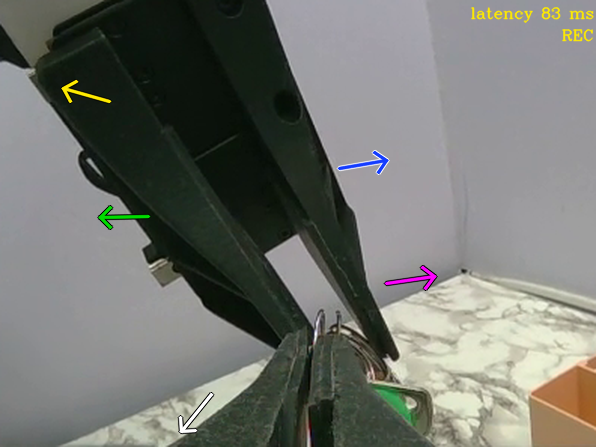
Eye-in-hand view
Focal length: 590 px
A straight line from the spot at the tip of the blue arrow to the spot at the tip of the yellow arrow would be 0.767 meters long.
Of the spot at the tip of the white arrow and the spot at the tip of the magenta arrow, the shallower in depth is the spot at the tip of the white arrow.
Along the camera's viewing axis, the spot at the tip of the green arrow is 0.721 meters out.
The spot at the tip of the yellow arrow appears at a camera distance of 0.159 meters.
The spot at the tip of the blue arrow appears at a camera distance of 0.899 meters.
